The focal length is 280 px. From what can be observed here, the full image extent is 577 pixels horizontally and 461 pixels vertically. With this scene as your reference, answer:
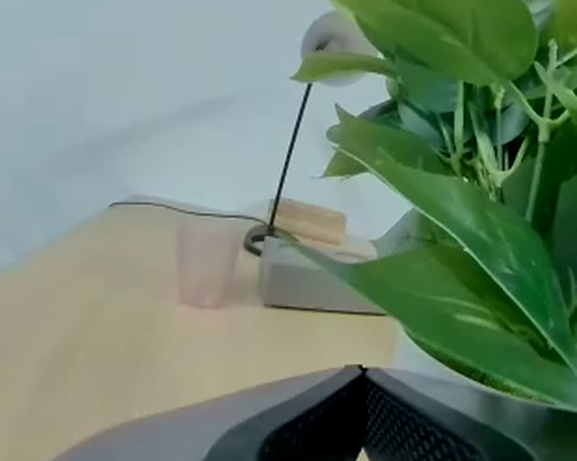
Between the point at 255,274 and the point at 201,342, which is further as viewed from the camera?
the point at 255,274

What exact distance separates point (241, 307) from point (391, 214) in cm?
76.9

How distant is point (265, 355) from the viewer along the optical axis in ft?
0.891

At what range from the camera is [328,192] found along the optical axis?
0.918m

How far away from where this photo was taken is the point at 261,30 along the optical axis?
750 millimetres

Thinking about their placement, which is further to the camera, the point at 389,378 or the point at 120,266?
the point at 120,266

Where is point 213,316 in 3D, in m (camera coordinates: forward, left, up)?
(0.322, 0.089, -0.099)

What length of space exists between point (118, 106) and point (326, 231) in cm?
69.0

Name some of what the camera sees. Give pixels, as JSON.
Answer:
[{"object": "plant", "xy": [540, 194]}]

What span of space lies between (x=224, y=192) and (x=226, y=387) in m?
0.691

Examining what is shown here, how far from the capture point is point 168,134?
78.5cm

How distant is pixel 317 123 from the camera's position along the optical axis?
0.859m

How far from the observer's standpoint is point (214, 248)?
0.332 m

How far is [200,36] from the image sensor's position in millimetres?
727

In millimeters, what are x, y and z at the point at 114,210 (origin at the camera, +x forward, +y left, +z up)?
(628, 403, 45)

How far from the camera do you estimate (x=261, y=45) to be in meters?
0.762

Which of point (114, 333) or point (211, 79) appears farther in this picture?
point (211, 79)

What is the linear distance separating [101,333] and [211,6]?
2.851ft
